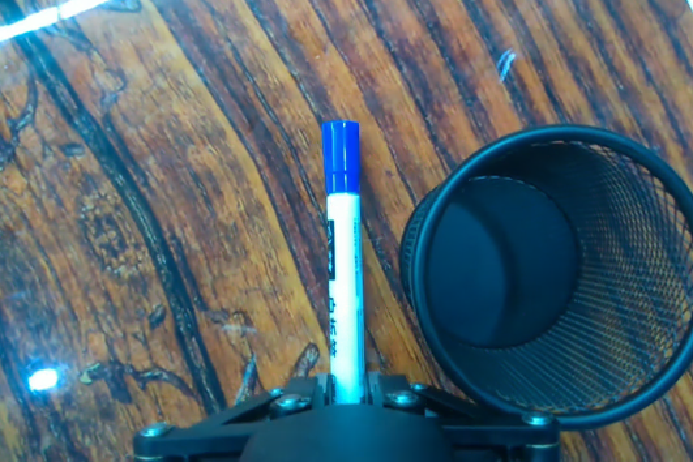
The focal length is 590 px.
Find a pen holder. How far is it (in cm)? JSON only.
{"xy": [557, 257], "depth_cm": 26.6}
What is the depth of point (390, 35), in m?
0.273
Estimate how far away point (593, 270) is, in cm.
25.1
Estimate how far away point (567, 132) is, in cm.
17.6
